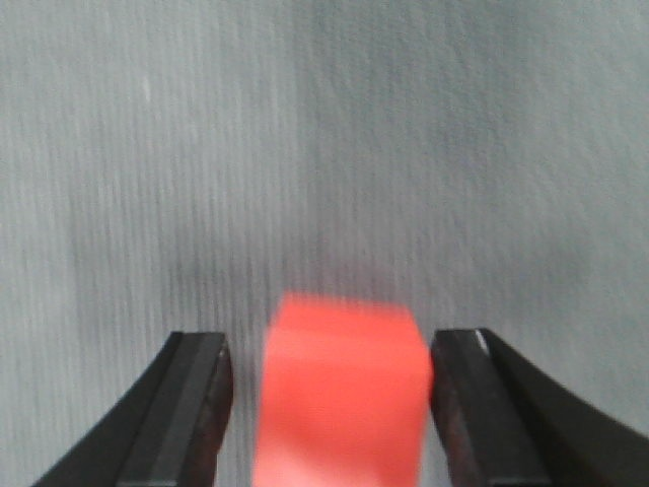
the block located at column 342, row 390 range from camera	10 cm
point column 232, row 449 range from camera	14 cm
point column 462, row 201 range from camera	13 cm
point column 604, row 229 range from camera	13 cm
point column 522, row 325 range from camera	13 cm
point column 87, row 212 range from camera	13 cm
